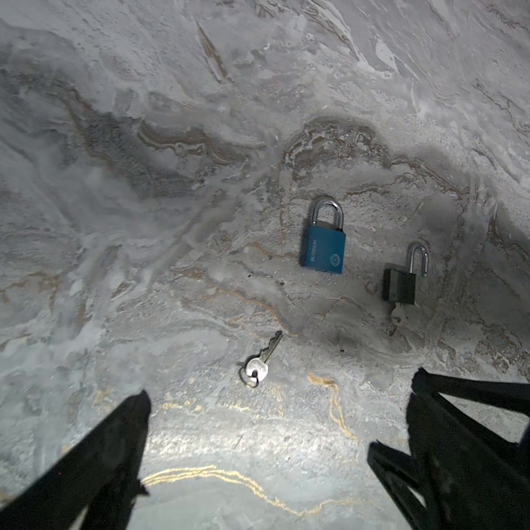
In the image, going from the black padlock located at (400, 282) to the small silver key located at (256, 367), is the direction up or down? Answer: Down.
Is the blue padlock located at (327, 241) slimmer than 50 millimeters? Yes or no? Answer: Yes.
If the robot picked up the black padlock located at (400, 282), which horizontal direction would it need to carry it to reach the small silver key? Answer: Left.
